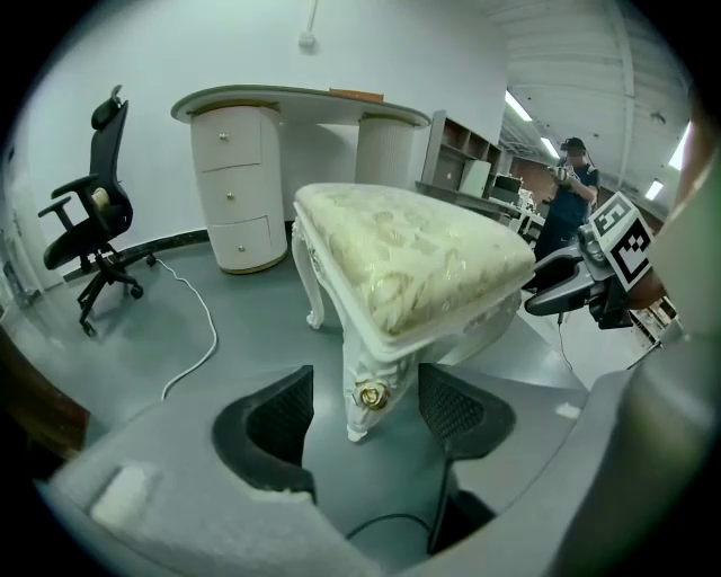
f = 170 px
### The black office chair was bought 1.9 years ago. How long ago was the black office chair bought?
It was bought 1.9 years ago.

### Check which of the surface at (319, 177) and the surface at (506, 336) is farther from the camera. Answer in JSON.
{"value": "surface at (319, 177)"}

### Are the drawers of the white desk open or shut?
The drawers are shut.

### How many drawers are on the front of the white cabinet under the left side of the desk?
There are three drawers.

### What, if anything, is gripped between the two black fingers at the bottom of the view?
Nothing appears to be gripped

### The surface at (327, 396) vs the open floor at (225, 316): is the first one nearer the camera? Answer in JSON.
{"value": true}

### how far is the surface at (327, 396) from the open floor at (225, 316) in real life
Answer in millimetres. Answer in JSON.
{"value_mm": 476}

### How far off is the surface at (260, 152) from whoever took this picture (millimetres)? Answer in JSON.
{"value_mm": 520}

